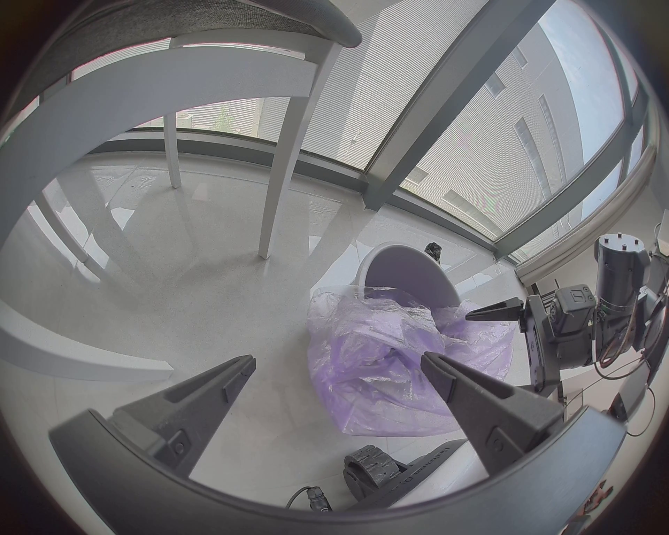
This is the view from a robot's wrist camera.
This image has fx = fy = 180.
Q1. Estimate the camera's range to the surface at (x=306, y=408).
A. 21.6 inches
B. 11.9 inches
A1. B.

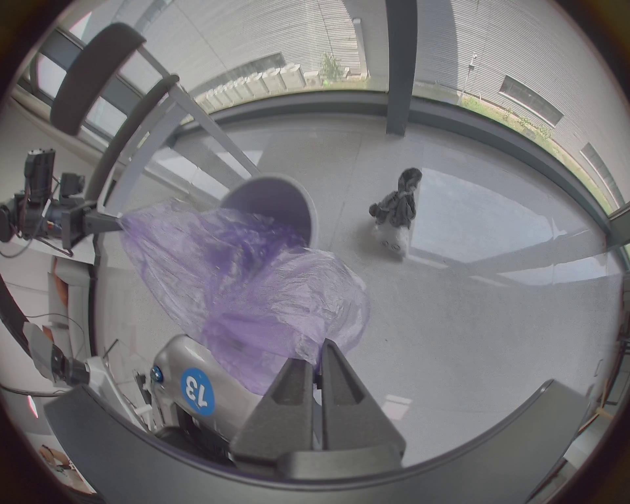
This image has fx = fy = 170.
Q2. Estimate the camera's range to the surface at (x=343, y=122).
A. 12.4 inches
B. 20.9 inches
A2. B.

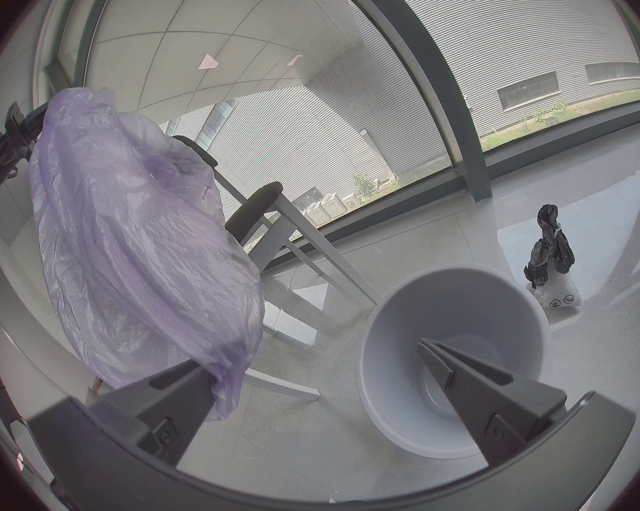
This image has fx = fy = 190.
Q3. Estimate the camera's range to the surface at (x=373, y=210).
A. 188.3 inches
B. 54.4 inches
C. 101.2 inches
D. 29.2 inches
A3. D.

